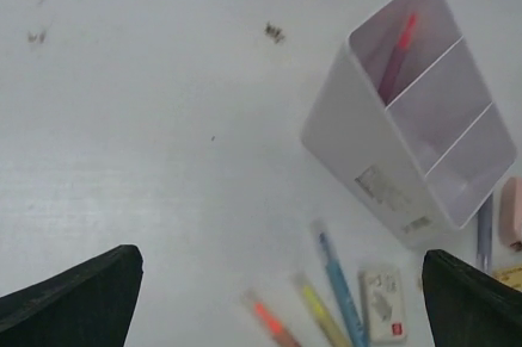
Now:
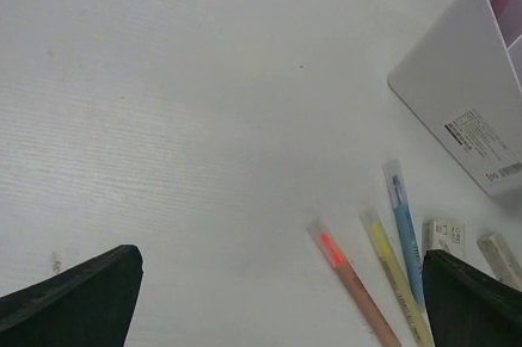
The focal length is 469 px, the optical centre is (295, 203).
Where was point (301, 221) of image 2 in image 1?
[231, 297]
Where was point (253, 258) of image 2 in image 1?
[187, 345]
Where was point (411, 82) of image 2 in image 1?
[323, 138]
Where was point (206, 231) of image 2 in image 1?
[134, 327]
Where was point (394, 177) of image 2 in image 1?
[321, 234]
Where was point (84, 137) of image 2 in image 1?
out of view
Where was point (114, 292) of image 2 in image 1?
on the gripper
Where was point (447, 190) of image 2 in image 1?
[377, 236]
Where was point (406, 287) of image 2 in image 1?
out of view
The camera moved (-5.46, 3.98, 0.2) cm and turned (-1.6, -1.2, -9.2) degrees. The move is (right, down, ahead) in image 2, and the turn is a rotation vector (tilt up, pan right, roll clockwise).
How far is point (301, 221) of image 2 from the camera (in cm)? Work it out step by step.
In image 1: (231, 297)
Lens distortion: small
Corrected for the turn = (231, 297) rotated by (1.6, 1.2, 9.2) degrees = (228, 273)
Shift in x = 228 - 301 = -73 px
Pixels from centre = 228 - 295 = -67 px
Depth = (focal length * move right - pixels from centre * move ahead) / shift = (469 * (-5.46) - (-67) * 0.2) / (-73) = (-2560.74 - (-13.4)) / (-73) = -2547.34 / (-73) = 34.9 cm
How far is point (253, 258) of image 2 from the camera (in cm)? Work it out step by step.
In image 1: (187, 345)
Lens distortion: small
Corrected for the turn = (187, 345) rotated by (1.6, 1.2, 9.2) degrees = (178, 312)
Shift in x = 178 - 253 = -75 px
Pixels from centre = 178 - 295 = -117 px
Depth = (focal length * move right - pixels from centre * move ahead) / shift = (469 * (-5.46) - (-117) * 0.2) / (-75) = (-2560.74 - (-23.4)) / (-75) = -2537.34 / (-75) = 33.8 cm
